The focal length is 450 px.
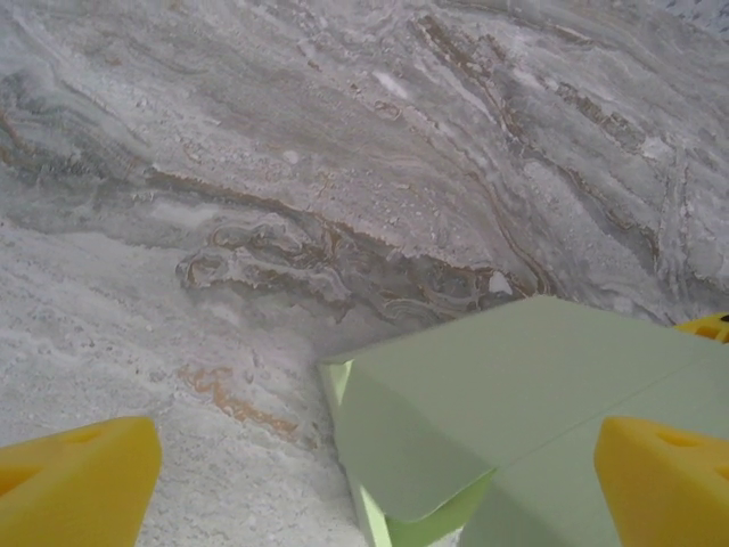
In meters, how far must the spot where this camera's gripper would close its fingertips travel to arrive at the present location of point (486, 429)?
0.09

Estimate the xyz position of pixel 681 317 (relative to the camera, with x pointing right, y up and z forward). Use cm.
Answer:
(29.3, -4.1, 41.6)

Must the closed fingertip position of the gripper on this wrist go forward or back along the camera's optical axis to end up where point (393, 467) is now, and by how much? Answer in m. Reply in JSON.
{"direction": "forward", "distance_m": 0.092}

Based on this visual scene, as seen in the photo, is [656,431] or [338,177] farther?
[338,177]

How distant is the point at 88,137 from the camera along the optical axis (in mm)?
255

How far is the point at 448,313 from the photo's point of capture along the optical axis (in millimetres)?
316

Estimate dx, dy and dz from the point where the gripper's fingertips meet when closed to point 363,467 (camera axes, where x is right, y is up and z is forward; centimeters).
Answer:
(-0.4, -5.2, 10.7)

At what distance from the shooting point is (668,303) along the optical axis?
41.4 centimetres

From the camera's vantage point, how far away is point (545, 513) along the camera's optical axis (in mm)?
130

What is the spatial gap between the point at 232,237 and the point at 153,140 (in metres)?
0.08

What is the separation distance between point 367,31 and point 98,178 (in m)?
0.24

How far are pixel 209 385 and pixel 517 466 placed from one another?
167mm

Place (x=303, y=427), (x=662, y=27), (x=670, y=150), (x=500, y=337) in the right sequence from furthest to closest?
(x=662, y=27) → (x=670, y=150) → (x=303, y=427) → (x=500, y=337)

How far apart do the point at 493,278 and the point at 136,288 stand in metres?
0.24

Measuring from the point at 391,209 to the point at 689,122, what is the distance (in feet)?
1.44

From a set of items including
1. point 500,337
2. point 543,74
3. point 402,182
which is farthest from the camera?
point 543,74

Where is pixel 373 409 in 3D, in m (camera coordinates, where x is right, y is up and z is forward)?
(0.001, -0.062, 0.203)

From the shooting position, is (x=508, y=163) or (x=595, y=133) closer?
(x=508, y=163)

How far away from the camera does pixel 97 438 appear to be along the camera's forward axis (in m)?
0.08

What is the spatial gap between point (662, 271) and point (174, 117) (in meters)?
0.44

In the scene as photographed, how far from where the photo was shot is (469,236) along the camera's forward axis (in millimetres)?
344

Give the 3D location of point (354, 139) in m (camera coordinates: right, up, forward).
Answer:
(-0.011, 0.099, 0.328)

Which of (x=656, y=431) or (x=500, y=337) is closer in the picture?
(x=656, y=431)

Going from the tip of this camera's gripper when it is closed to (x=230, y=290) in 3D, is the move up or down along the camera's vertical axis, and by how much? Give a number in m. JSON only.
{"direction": "up", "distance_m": 0.026}

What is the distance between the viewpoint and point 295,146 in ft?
1.01

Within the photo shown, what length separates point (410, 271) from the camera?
314 mm

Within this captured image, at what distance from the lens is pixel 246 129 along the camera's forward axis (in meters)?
0.30
